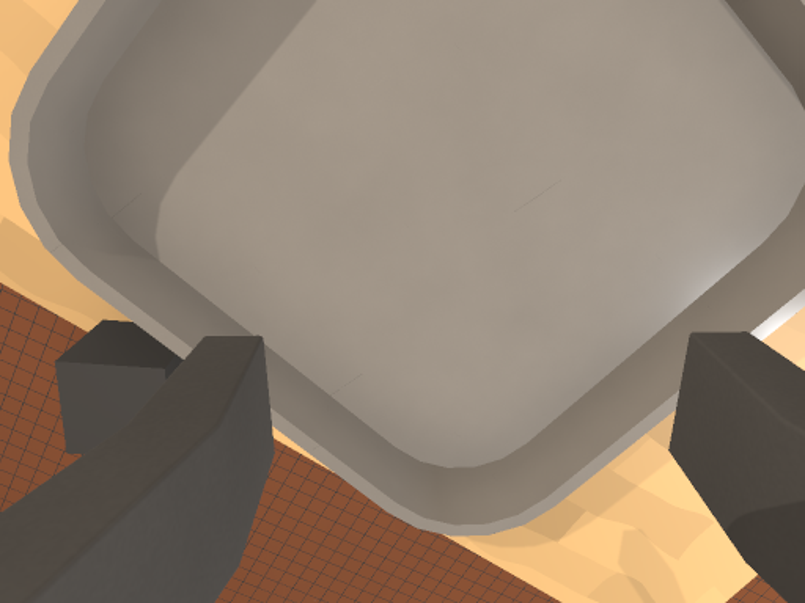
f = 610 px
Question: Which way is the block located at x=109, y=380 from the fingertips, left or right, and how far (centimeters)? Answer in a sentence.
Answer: The left-right offset of the block located at x=109, y=380 with respect to the end effector is 14.9 cm to the left.

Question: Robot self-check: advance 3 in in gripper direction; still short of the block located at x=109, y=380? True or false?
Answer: True.

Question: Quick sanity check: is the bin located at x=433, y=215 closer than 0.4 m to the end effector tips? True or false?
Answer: True.

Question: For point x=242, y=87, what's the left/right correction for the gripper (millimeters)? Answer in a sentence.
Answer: The lateral offset of point x=242, y=87 from the gripper fingertips is 86 mm to the left.

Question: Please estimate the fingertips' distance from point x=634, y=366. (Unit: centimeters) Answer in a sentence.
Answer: From the end effector fingertips to point x=634, y=366 it is 25.5 cm.

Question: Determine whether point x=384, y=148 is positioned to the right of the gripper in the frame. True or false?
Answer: False.

